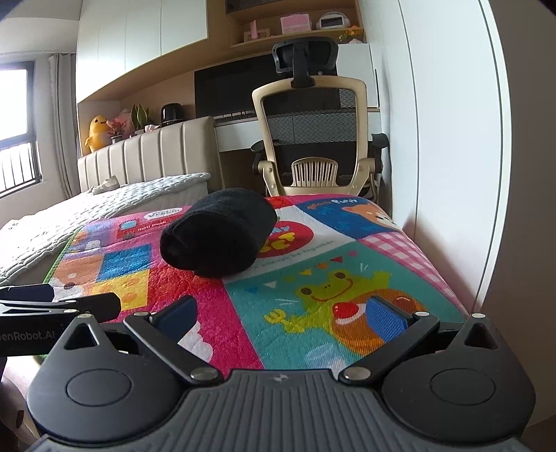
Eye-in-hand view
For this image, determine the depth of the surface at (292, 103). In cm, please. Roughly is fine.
I'd say 95 centimeters.
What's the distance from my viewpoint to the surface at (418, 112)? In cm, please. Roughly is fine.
Roughly 49 centimeters from the viewpoint.
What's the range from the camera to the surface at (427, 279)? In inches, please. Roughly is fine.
The surface at (427, 279) sits about 10 inches away.
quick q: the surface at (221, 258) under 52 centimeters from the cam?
Yep
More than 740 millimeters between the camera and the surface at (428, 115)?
Nope
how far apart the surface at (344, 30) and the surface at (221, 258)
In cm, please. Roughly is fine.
I'd say 169 centimeters.
